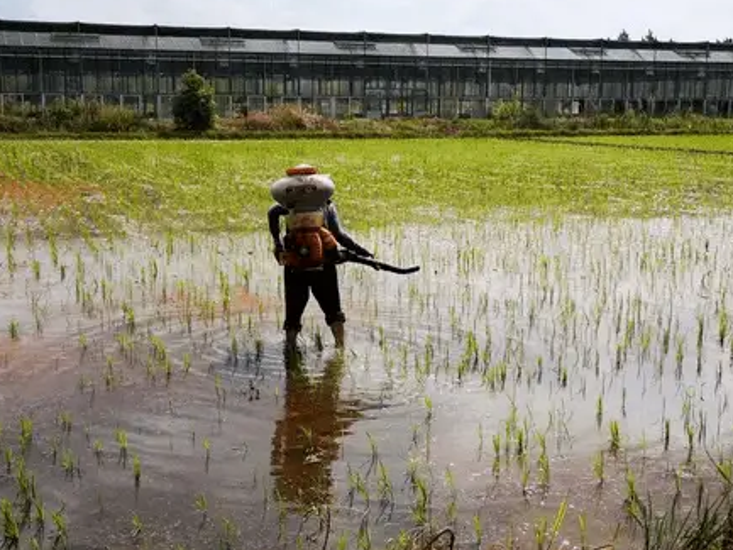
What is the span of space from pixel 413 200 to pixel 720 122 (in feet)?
103

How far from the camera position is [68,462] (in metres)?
4.30

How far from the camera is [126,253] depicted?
9.90 m

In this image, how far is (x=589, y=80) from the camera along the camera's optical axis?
172ft

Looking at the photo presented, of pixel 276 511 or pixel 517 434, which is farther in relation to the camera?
pixel 517 434

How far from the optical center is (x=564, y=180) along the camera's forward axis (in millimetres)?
17613

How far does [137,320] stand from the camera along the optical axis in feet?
23.2

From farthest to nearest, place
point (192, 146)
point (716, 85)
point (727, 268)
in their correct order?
point (716, 85) → point (192, 146) → point (727, 268)

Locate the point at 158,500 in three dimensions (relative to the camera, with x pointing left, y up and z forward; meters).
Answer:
(0.89, -0.97, 3.95)

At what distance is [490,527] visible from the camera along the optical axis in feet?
12.2

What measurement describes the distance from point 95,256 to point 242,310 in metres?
2.98

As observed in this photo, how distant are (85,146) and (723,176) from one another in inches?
694

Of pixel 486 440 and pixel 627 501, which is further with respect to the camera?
pixel 486 440

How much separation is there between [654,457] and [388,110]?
46.4 metres

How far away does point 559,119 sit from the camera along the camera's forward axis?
41.2 m

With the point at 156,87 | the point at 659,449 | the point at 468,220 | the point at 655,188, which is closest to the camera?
the point at 659,449

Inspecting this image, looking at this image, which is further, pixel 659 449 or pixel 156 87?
pixel 156 87

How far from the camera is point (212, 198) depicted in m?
14.5

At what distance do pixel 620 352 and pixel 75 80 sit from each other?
42.0m

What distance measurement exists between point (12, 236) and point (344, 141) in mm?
21504

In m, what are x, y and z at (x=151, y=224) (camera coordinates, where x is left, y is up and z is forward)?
(2.80, 0.66, 11.99)

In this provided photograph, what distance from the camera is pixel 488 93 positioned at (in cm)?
5122

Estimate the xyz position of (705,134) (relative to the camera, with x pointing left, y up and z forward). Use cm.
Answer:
(-1352, 562, 3685)
